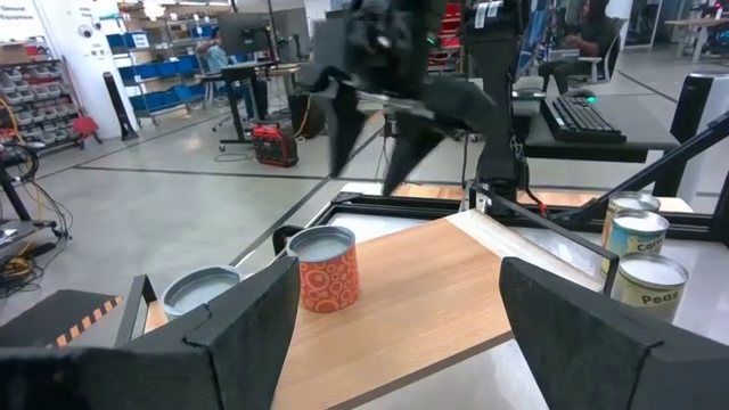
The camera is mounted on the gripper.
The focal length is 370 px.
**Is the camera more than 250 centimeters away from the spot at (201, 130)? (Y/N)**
Y

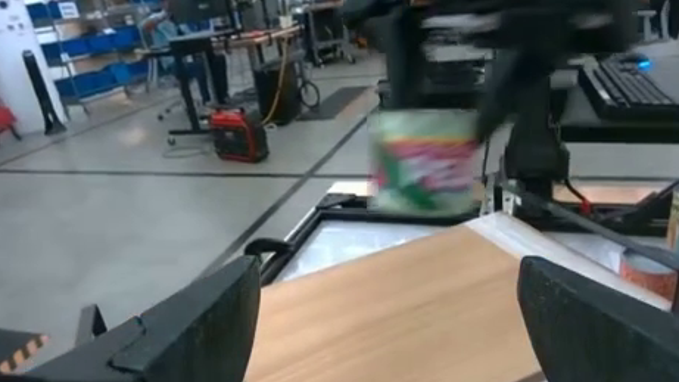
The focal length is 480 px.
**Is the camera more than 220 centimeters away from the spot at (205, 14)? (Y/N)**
Y

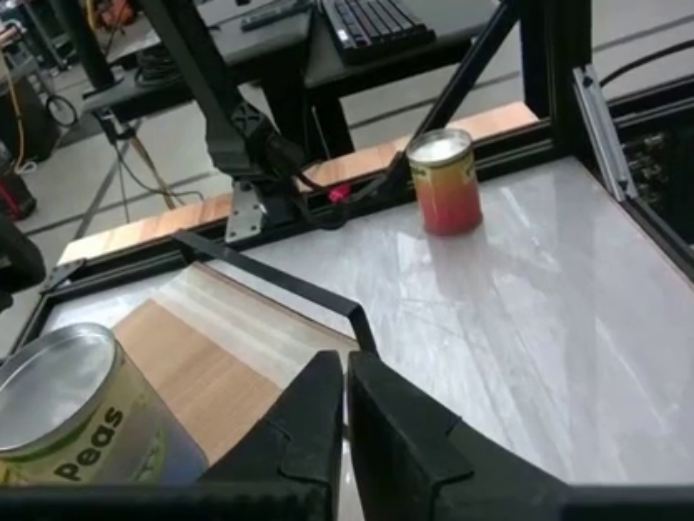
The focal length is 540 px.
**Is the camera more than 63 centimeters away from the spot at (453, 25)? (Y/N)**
Y

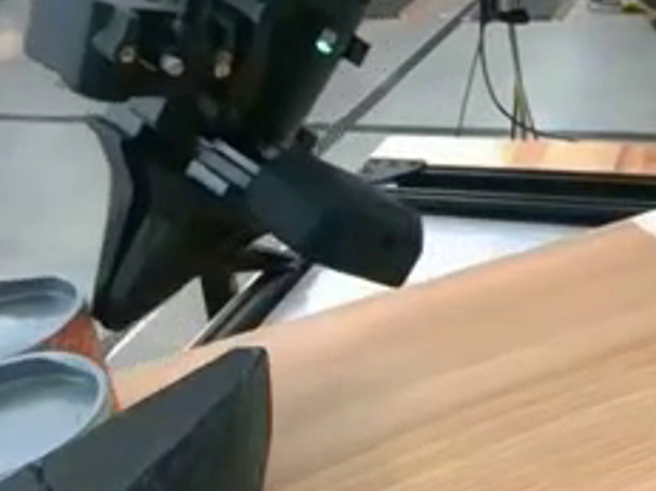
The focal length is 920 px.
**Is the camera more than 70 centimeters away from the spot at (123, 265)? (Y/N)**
N

